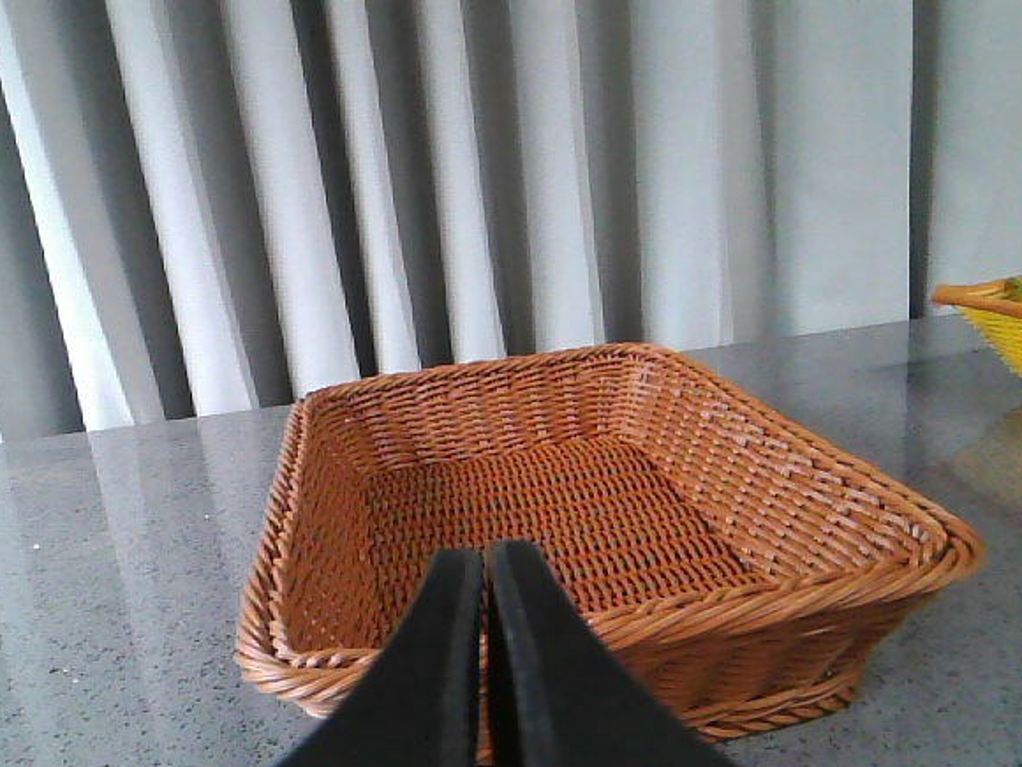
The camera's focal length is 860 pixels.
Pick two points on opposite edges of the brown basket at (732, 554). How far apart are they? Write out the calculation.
Actual size ≈ 25.7 cm
Opposite edges: (266, 518), (979, 556)
Apparent size = √((979 - 266)² + (556 - 518)²) = 714 px
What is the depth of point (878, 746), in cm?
28.6
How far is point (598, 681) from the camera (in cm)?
7.8
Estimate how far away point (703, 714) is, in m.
0.288
